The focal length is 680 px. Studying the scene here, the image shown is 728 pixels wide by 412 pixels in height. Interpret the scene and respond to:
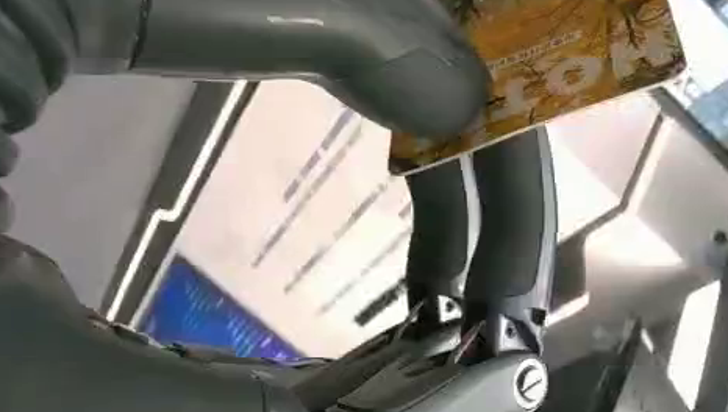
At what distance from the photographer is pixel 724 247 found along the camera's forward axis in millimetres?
3221

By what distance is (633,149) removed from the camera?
3363 millimetres

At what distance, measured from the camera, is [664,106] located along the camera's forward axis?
353.0cm

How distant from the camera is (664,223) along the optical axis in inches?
125.71

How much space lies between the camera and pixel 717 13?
134.56 inches

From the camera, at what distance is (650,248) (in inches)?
123.18

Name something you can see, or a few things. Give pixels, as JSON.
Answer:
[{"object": "card", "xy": [546, 21]}]
